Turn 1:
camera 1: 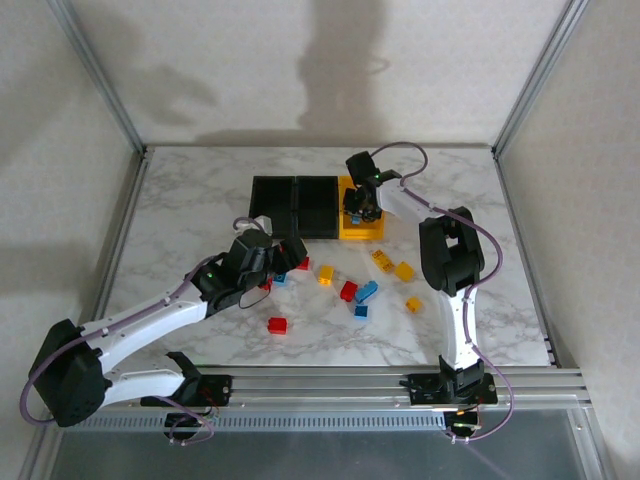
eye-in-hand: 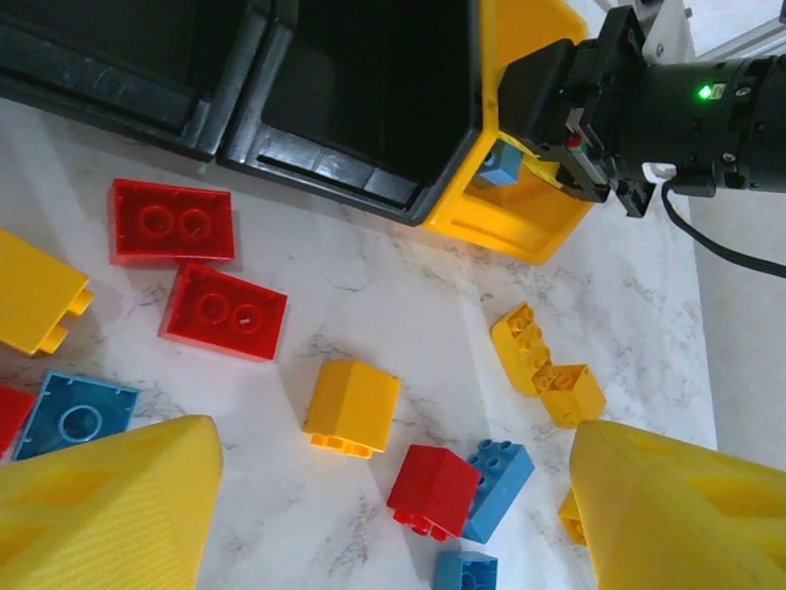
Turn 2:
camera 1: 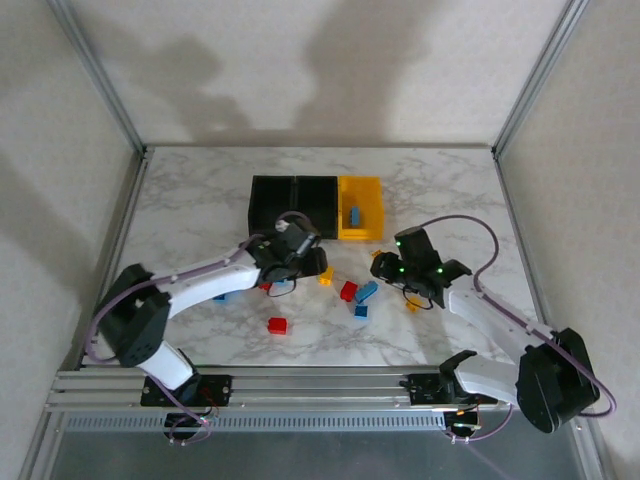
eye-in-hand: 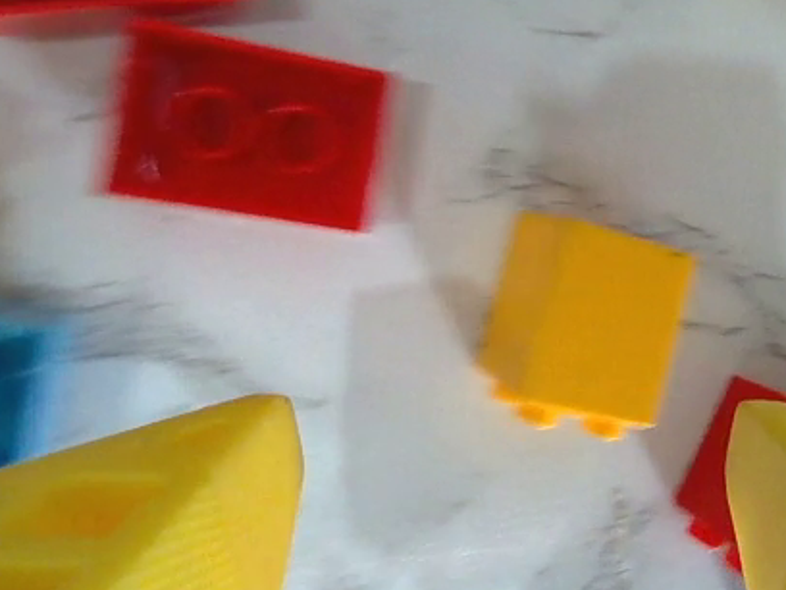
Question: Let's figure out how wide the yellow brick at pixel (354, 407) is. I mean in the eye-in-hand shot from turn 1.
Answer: roughly 0.044 m

